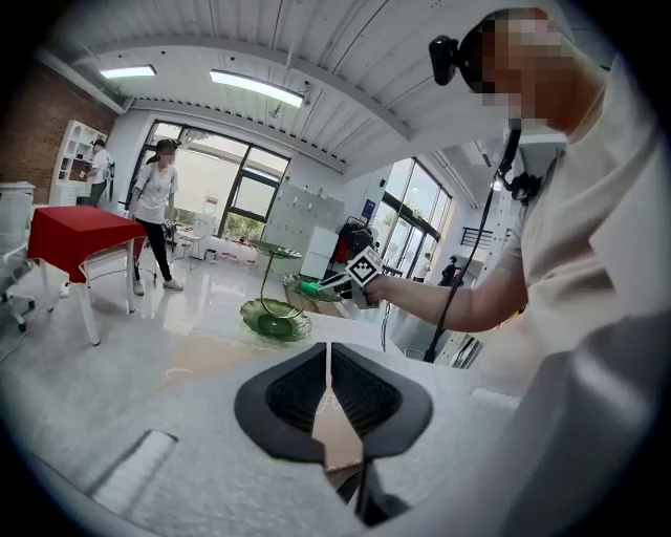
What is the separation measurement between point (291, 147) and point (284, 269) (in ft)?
8.217

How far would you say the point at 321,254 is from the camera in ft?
10.582

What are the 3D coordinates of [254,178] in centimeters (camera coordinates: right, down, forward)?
(-169.0, -190.2, 297.4)

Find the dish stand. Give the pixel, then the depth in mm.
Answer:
[276, 319], 540 mm

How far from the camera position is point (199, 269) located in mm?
2163

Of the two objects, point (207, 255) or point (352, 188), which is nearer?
point (207, 255)

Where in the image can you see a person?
(157, 209)

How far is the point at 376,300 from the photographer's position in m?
0.430

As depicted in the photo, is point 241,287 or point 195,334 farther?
point 241,287

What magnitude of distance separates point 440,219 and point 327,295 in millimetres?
6375

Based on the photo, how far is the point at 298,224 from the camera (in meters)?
2.932

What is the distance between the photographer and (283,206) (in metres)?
2.736

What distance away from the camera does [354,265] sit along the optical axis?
0.396m

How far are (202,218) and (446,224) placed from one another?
7058 millimetres

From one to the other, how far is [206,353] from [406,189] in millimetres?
5331

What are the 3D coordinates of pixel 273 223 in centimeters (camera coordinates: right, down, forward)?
(-108.9, -78.6, 275.8)

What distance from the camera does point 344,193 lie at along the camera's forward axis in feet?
11.507

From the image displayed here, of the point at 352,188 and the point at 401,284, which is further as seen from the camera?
the point at 352,188

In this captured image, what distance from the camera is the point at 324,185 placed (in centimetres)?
328.8
